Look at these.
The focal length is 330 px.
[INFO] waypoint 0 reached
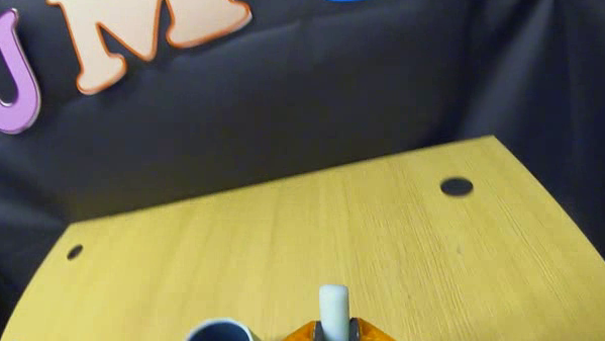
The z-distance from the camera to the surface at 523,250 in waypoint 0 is 32.6 centimeters.
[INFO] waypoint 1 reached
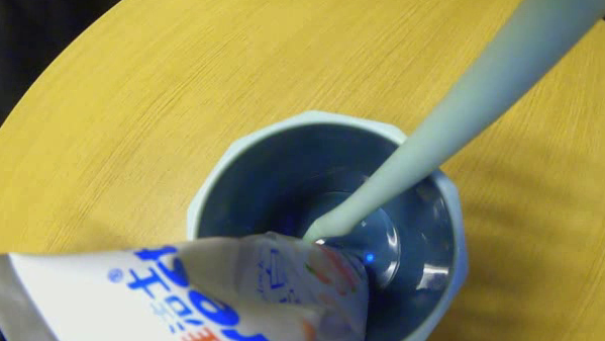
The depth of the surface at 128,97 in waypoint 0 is 55.1 centimeters.
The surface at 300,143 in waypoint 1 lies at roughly 9.9 centimeters from the camera.
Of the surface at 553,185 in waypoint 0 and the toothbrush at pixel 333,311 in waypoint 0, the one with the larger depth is the surface at 553,185 in waypoint 0.
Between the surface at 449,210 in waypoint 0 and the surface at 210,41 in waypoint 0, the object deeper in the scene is the surface at 210,41 in waypoint 0.
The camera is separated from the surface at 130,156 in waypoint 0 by 61.7 centimeters.
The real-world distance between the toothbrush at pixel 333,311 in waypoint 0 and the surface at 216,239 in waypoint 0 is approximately 44.3 centimeters.
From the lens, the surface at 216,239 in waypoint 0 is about 53.3 centimeters away.
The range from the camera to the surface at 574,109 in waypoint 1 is 22.1 centimeters.
